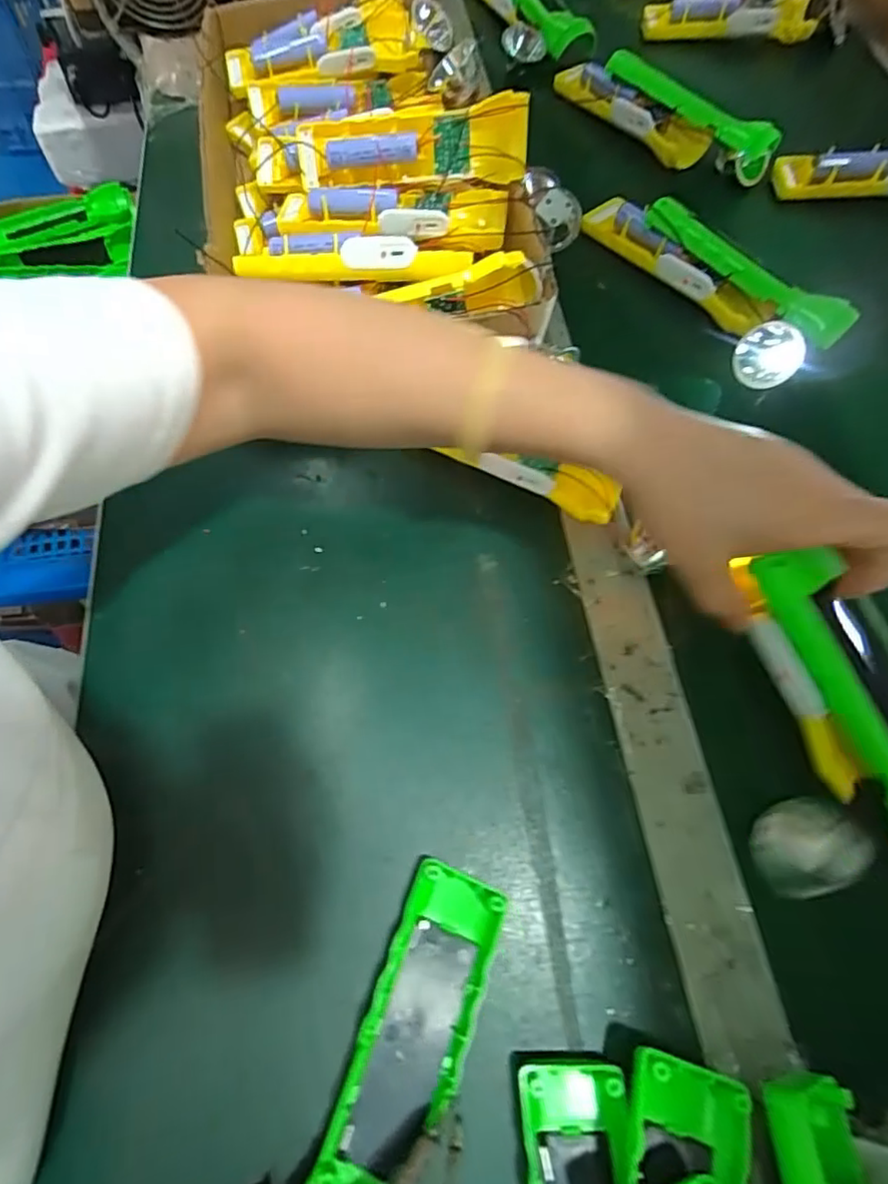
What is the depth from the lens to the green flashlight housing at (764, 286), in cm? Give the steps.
Edges: (657, 198), (844, 336)
Actual size across the view ≈ 16.9 cm
Apparent size = √((844 - 657)² + (336 - 198)²) = 232 px
Focal length ≈ 610 px
Depth = focal length · actual size / apparent size = 610 · 16.9 / 232 = 44.4 cm
